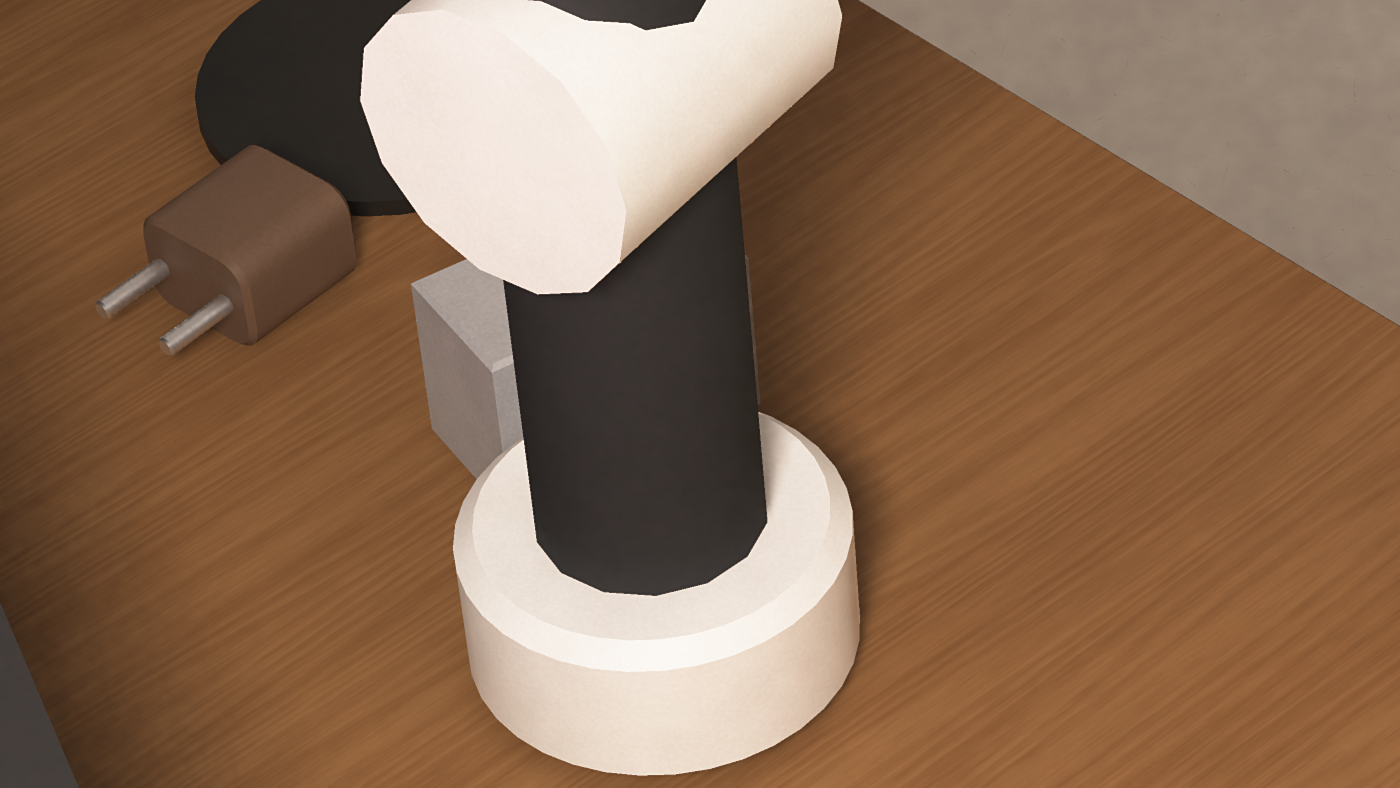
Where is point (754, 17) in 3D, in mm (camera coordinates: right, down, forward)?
(9, -63, 822)

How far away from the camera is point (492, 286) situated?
0.952 m

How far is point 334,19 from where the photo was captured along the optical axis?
3.549 feet

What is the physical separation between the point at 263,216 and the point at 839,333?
0.120 m

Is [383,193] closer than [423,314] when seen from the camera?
No

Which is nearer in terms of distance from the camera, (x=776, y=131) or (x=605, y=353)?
(x=605, y=353)

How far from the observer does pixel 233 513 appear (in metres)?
0.968

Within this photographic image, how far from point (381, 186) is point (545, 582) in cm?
16.5

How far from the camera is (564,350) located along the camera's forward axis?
0.856 meters

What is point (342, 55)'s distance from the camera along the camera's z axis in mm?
1072

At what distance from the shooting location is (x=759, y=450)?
891 millimetres

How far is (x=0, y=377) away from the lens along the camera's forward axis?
1.005 m

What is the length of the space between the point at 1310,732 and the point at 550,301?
0.168 metres

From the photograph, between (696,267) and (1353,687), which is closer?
(696,267)

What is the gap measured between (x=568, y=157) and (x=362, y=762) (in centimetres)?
15.8

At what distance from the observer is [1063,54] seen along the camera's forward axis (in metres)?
2.557

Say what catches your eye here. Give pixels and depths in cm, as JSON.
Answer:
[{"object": "plug", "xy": [242, 249], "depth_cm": 99.2}]

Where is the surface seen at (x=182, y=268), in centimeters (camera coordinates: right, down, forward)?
(-10.7, -2.6, 100.4)
